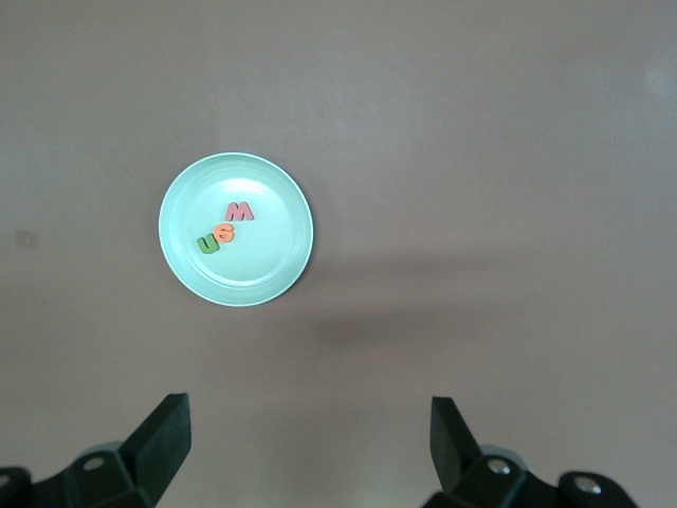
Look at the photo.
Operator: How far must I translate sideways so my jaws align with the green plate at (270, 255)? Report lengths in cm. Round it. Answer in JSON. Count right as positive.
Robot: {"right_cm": -8}
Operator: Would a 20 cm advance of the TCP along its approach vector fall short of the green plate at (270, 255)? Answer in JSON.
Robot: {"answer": true}
